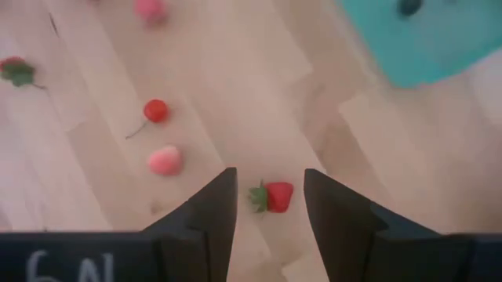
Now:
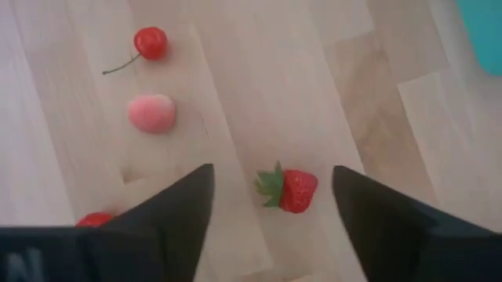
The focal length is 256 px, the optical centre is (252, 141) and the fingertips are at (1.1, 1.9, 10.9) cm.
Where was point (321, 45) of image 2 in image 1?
[277, 89]
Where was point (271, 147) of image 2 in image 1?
[255, 169]
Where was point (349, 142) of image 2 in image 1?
[311, 154]
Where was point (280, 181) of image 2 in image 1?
[265, 192]
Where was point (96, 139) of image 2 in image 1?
[127, 187]
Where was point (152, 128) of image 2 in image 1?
[168, 172]
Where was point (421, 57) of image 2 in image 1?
[351, 83]
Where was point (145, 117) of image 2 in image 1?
[162, 165]
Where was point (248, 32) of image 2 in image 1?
[223, 88]
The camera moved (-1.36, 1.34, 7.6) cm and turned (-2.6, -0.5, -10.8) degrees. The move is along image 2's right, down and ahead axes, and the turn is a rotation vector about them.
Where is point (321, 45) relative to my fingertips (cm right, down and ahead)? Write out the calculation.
Same point in image 1: (277, 89)
Lens distortion: small
Without the rotation = (277, 89) rotated by (2.6, 0.5, 10.8) degrees = (290, 83)
Shift in y = 83 - 45 = 38 px
Pixels from centre = 83 - 141 = -58 px
Depth = (focal length × move down - pixels from centre × move ahead) / shift = (256 × 1.34 - (-58) × 7.6) / 38 = (343.04 - (-440.8)) / 38 = 783.84 / 38 = 20.6 cm
Right of the camera = (x - centre x) × depth / focal length = (321 - 252) × 20.6 / 256 = 5.6 cm
Down from the camera = (y - centre y) × depth / focal length = (45 - 141) × 20.6 / 256 = -7.7 cm
From the fingertips = (right, down, depth) - fingertips = (5.6, -7.7, 20.6) - (1.1, 1.9, 10.9) = (4.5, -9.6, 9.7) cm
If I closed now, would that point be between the fingertips? no
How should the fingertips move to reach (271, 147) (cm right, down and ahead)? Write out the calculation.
Same point in image 1: (255, 169)
Lens distortion: small
Without the rotation = (255, 169) rotated by (2.6, 0.5, 10.8) degrees = (253, 158)
Shift in x = 253 - 271 = -18 px
Pixels from centre = 253 - 252 = 1 px
Depth = (focal length × move right - pixels from centre × move ahead) / shift = (256 × (-1.36) - 1 × 7.6) / (-18) = (-348.16 - 7.6) / (-18) = -355.76 / (-18) = 19.8 cm
Right of the camera = (x - centre x) × depth / focal length = (271 - 252) × 19.8 / 256 = 1.5 cm
Down from the camera = (y - centre y) × depth / focal length = (147 - 141) × 19.8 / 256 = 0.5 cm
From the fingertips = (right, down, depth) - fingertips = (1.5, 0.5, 19.8) - (1.1, 1.9, 10.9) = (0.4, -1.4, 8.9) cm
If I closed now, would that point be between the fingertips? no
